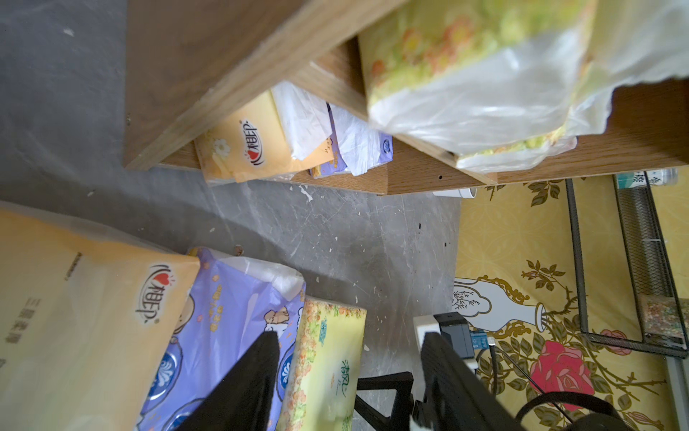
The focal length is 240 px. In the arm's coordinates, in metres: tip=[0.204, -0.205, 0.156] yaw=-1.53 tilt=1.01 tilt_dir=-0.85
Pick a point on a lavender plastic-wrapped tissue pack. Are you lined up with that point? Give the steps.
Lavender plastic-wrapped tissue pack: at (245, 300)
Going straight down, the gripper lands at: (229, 301)
Error right in the image ≈ 0.013 m
Error up in the image ≈ -0.002 m
Image right, in the arm's axes = (cos(yaw), sin(yaw)) = (cos(-1.53), sin(-1.53)) = (0.041, -0.999)
Image up, in the arm's axes = (-sin(yaw), cos(yaw)) = (0.999, 0.041)
Move = error right · image right + error up · image up = 0.013 · (0.041, -0.999) + (-0.002) · (0.999, 0.041) = (-0.001, -0.013) m
New position = tip + move = (0.204, -0.205) + (-0.001, -0.013) = (0.203, -0.218) m
Length of the move = √((-0.001)² + (-0.013)²) = 0.013 m
Lined up (within 0.02 m)? 0.013 < 0.02, so yes
